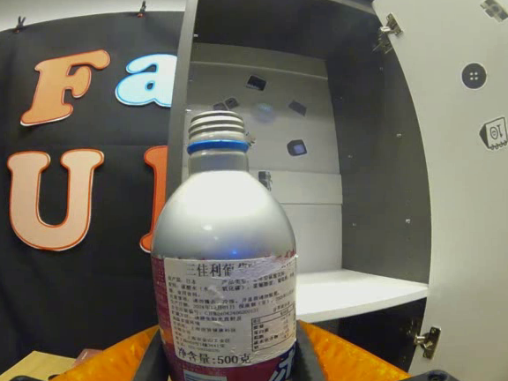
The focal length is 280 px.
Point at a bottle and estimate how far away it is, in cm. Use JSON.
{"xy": [223, 244], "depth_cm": 9.6}
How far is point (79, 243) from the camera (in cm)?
65.9
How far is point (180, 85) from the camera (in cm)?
27.1
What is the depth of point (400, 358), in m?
0.326
